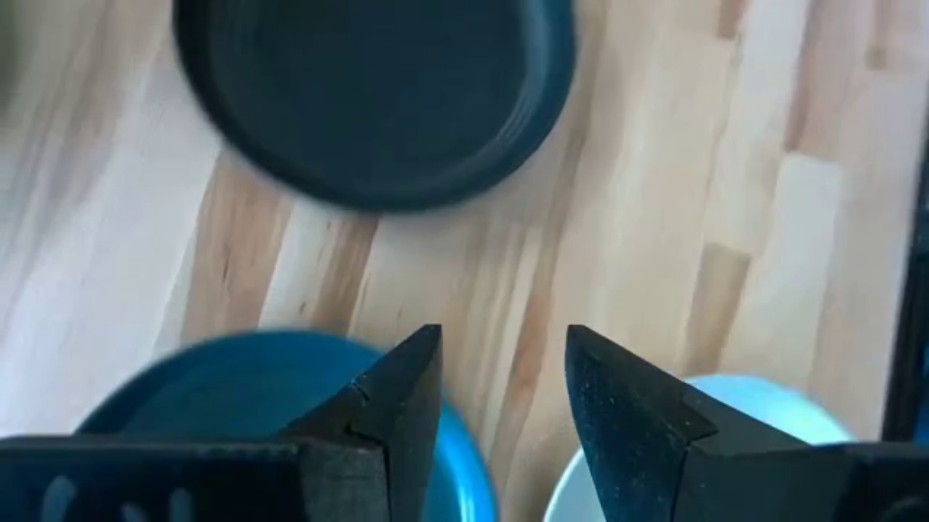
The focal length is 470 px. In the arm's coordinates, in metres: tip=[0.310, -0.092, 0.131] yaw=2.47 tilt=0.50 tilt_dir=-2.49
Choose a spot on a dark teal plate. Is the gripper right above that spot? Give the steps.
Dark teal plate: pixel (227, 390)
Going straight down, the gripper lands at: (452, 336)
Offset right in the picture ~ -0.108 m
Offset up in the picture ~ -0.025 m
Picture right, in the arm's axes = (cos(yaw), sin(yaw)) = (cos(2.47), sin(2.47)) = (-0.783, 0.622)
Picture up, in the arm's axes = (-sin(yaw), cos(yaw)) = (-0.622, -0.783)
Move = offset right * picture right + offset up * picture up = -0.108 * (-0.783, 0.622) + (-0.025) * (-0.622, -0.783) = (0.100, -0.048) m
Goal = tip + move = (0.310, -0.092) + (0.100, -0.048) = (0.410, -0.140) m
Distance to move = sqrt(0.100**2 + (-0.048)**2) = 0.111 m
Lined up (within 0.02 m)? 0.111 >= 0.02, so no
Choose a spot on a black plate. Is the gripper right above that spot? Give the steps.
Black plate: pixel (385, 99)
Going straight down, the gripper lands at: (452, 336)
Offset right in the picture ~ -0.037 m
Offset up in the picture ~ 0.125 m
Picture right, in the arm's axes = (cos(yaw), sin(yaw)) = (cos(2.47), sin(2.47)) = (-0.783, 0.622)
Picture up, in the arm's axes = (-sin(yaw), cos(yaw)) = (-0.622, -0.783)
Move = offset right * picture right + offset up * picture up = -0.037 * (-0.783, 0.622) + 0.125 * (-0.622, -0.783) = (-0.049, -0.121) m
Goal = tip + move = (0.310, -0.092) + (-0.049, -0.121) = (0.261, -0.213) m
Distance to move = sqrt((-0.049)**2 + (-0.121)**2) = 0.131 m
Lined up (within 0.02 m)? 0.131 >= 0.02, so no
